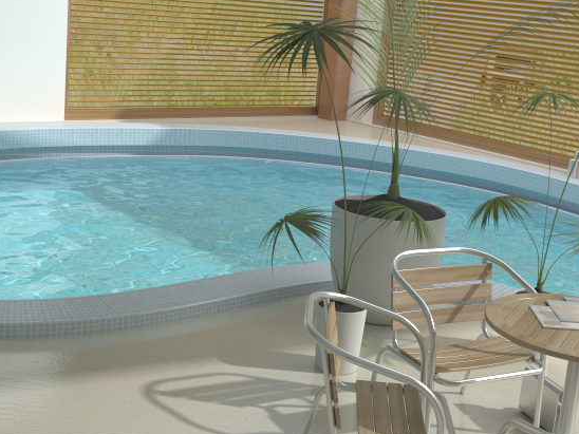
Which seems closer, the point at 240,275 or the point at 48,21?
the point at 240,275

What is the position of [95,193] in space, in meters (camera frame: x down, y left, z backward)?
(-0.22, 1.83, -8.98)

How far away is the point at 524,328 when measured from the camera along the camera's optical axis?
325cm

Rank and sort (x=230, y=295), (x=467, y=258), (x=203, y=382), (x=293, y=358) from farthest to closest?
(x=467, y=258) > (x=230, y=295) > (x=293, y=358) > (x=203, y=382)

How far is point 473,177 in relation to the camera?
10.9 meters

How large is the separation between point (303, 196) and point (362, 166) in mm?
2048

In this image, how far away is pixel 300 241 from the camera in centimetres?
791

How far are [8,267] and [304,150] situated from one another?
5.45 m

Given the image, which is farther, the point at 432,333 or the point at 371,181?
the point at 371,181

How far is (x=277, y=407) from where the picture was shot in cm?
415

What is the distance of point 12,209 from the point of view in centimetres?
814

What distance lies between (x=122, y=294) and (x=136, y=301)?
0.46ft

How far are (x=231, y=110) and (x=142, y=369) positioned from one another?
8.86m

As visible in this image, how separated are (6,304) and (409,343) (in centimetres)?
212

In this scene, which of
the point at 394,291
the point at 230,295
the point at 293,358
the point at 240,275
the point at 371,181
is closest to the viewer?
the point at 394,291

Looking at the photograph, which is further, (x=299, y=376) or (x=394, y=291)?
(x=299, y=376)

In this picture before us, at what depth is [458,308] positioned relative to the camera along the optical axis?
4.15 metres

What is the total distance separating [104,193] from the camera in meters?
9.01

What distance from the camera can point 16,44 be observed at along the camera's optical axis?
35.1ft

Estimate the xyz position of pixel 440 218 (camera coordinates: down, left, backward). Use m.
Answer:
(0.01, -0.85, -5.26)

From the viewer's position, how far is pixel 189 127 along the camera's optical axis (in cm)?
1129

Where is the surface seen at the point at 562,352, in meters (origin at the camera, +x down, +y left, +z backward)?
(0.45, -0.90, -3.05)

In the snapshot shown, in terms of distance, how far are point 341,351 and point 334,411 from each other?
0.23 meters
